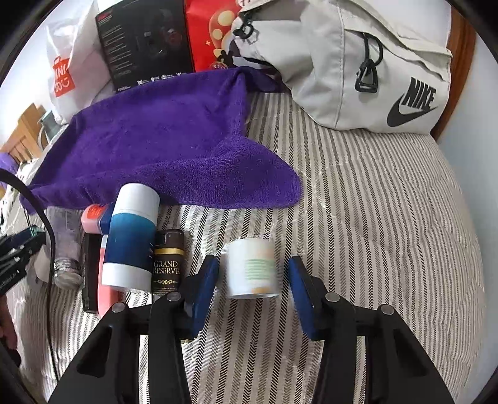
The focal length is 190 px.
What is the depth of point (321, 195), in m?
0.153
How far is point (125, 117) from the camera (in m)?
0.229
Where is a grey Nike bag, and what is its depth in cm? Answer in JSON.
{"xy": [358, 71], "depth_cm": 12.8}
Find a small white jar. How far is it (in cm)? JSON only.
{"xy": [251, 269], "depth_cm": 10.5}
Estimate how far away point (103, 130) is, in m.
0.218
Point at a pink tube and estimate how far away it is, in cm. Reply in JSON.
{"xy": [106, 298], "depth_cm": 9.7}
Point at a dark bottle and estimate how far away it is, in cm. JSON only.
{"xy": [168, 264], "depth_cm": 11.4}
